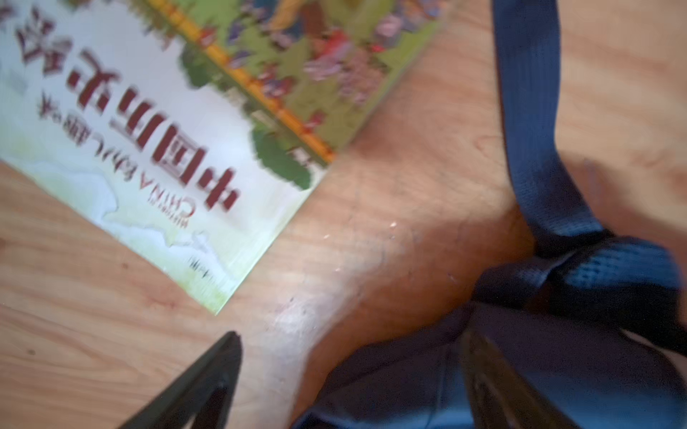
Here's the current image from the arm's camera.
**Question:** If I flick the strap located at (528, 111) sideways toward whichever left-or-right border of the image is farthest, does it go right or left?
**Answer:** left

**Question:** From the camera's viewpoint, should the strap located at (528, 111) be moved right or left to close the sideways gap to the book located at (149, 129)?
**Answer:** left

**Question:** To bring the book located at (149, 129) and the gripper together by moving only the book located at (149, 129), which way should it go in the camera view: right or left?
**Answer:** right

